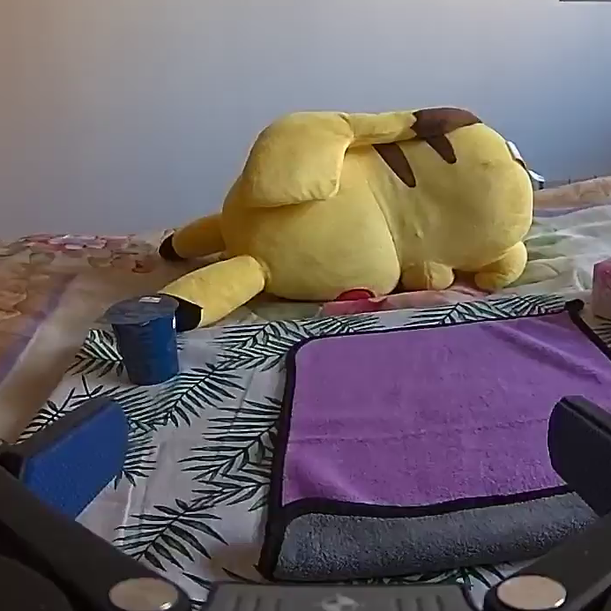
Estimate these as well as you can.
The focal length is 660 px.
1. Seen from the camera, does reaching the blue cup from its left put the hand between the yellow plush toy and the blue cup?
no
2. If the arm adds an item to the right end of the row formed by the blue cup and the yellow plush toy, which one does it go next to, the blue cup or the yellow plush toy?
the yellow plush toy
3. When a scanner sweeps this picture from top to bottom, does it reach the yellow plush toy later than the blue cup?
no
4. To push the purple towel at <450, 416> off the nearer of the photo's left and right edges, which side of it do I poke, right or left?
left
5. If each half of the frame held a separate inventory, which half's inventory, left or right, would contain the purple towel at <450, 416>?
right
